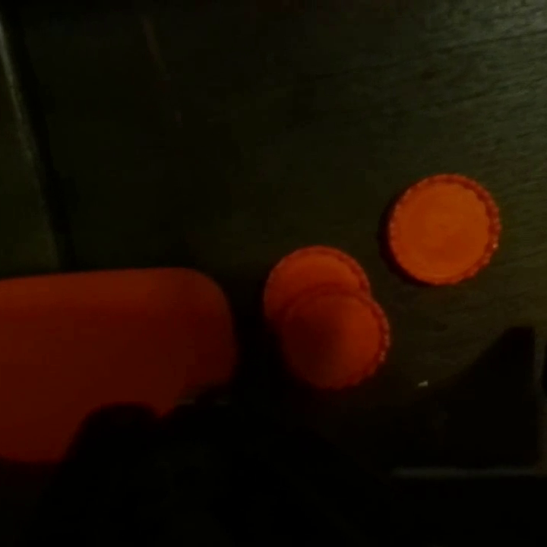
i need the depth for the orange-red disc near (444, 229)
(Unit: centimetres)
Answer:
It's 15.6 cm away.
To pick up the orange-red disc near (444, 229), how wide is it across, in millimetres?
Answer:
I'd say 33 mm.
